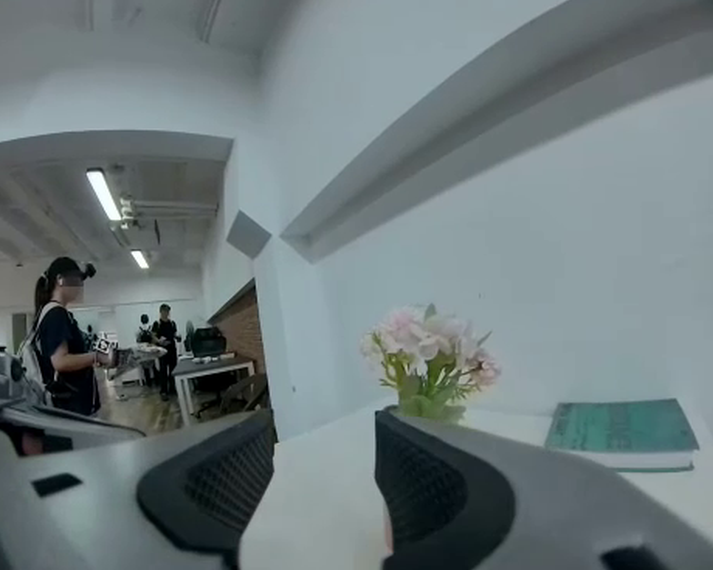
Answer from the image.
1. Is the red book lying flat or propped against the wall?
The book is green rather than red, and it's lying flat.
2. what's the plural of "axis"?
Axes
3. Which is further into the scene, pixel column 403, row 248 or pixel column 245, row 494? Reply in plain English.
Looking at pixel column 403, row 248 and pixel column 245, row 494, the one further back is pixel column 403, row 248.
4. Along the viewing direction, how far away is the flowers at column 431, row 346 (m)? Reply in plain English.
Along the camera's viewing axis, the flowers at column 431, row 346 is 0.210 metres out.
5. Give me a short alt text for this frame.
Wrist-camera view of two gripper fingers in front of a white surface with flowers and a book, with people in a room off to the left.
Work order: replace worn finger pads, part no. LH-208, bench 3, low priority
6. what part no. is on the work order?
The part number is LH-208.
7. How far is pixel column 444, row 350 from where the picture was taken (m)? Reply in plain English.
The estimated depth of pixel column 444, row 350 from the camera is 0.215 metres.
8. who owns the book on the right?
I can't tell who owns it from a photo.
